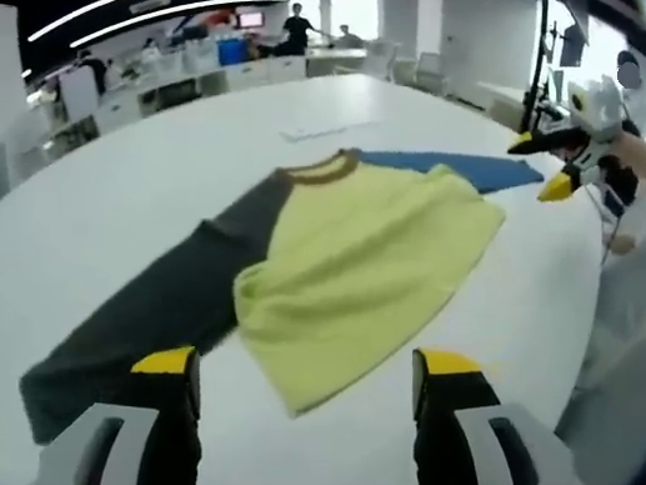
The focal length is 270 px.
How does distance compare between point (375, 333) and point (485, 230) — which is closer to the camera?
point (375, 333)

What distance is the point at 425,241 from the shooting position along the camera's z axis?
0.279 meters

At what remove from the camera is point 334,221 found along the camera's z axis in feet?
0.991

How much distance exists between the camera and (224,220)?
0.988ft

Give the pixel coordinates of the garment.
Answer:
(355, 265)

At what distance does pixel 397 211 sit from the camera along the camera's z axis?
0.313m

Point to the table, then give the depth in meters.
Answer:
(143,184), 0.375 meters

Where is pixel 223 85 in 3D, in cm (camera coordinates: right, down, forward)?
(-87.3, -141.4, 196.1)

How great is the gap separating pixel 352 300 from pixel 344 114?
53.5 centimetres

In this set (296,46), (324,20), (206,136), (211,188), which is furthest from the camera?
(324,20)

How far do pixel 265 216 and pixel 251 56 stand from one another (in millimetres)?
2404

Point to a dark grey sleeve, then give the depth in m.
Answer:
(143,320), 0.196 m

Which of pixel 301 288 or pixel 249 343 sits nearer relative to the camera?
pixel 249 343

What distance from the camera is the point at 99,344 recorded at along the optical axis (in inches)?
6.67

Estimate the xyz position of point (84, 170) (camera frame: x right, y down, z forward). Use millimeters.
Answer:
(-601, -184, 450)

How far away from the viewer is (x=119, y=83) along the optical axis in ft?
10.221

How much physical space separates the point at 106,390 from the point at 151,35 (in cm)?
769.2

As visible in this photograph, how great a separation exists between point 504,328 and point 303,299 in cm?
19.5

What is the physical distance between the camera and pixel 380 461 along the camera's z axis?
0.425 ft

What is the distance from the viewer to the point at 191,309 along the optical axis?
0.691 feet
